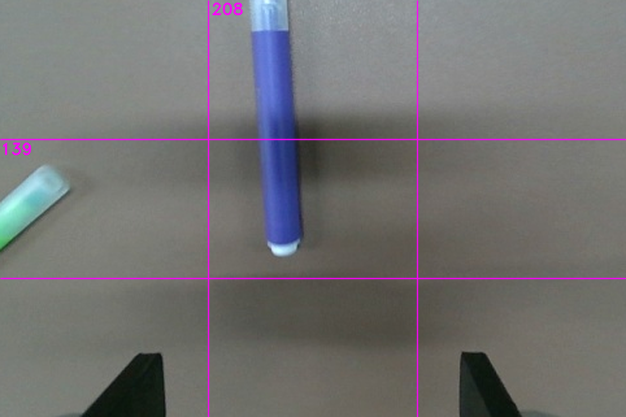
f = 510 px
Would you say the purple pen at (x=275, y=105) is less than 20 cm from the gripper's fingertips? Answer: yes
